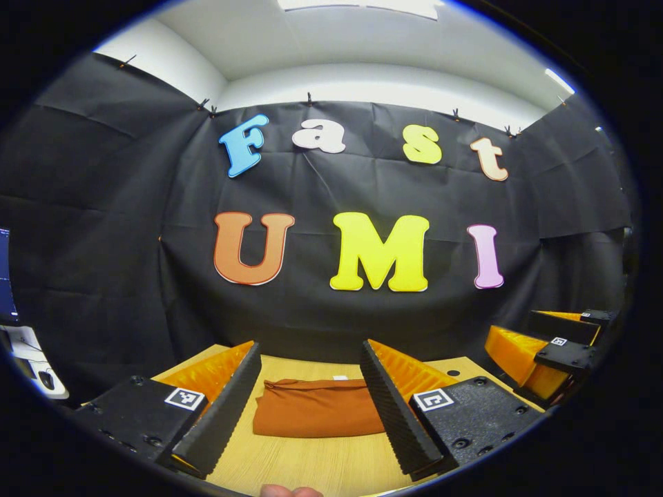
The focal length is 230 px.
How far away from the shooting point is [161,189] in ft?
2.434

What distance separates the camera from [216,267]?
2.526 ft

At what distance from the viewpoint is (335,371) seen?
692 millimetres

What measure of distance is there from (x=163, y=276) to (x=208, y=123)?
0.895 m

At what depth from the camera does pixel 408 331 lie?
0.723 m

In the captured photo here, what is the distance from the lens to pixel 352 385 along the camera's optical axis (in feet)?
1.824

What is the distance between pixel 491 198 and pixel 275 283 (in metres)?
0.971

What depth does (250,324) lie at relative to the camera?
0.749m

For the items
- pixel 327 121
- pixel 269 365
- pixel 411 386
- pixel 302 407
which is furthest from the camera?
pixel 327 121

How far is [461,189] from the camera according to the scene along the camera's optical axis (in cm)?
76.6

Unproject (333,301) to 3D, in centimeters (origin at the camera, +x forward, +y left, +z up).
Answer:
(74.4, -1.0, -20.7)

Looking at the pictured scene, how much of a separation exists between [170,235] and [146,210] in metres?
0.176

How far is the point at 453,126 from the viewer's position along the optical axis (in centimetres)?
80.1

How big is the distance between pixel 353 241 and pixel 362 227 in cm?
6.5

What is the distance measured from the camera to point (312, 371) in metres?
0.679

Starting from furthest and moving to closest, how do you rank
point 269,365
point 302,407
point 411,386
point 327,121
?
point 327,121, point 269,365, point 302,407, point 411,386

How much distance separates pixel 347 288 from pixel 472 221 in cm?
57.7

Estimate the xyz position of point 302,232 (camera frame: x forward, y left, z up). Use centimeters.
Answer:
(77.4, 10.1, 6.5)

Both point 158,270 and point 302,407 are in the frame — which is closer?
point 302,407

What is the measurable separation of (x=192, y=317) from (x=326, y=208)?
758 mm

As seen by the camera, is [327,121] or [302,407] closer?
[302,407]

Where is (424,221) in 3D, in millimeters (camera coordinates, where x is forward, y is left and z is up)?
(761, -344, 112)

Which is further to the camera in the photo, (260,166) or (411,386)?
(260,166)
